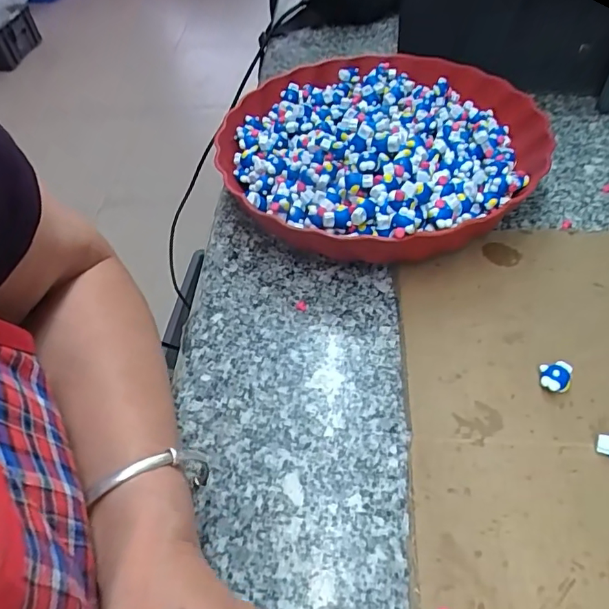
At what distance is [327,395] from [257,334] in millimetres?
64

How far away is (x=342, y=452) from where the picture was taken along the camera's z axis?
270mm

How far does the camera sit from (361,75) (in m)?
0.45

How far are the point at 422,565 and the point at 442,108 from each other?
0.34 m

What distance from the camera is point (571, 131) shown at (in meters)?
0.45

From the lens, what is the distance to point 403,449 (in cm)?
26.9

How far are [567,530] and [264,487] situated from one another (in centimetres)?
14.9

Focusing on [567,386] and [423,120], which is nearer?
[567,386]

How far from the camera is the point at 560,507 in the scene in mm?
242

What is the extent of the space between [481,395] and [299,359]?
109 mm

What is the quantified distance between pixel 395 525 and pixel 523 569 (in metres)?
0.06

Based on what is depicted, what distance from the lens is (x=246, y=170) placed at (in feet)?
1.25

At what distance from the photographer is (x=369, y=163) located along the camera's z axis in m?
0.32

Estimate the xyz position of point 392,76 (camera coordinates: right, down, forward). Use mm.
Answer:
(81, -210, 455)

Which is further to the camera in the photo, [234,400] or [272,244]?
[272,244]

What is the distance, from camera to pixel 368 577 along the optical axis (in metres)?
0.23

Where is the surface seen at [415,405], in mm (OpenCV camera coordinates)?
(64, 58, 286)

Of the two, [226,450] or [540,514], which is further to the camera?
[226,450]

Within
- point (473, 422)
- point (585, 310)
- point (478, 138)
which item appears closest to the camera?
point (473, 422)

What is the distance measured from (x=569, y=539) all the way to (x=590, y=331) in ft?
0.43

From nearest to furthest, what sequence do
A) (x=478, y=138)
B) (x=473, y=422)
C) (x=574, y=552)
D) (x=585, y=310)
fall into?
(x=574, y=552) < (x=473, y=422) < (x=585, y=310) < (x=478, y=138)

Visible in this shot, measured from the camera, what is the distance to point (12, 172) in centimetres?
22.2

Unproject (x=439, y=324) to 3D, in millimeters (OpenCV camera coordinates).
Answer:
(86, 13, 314)
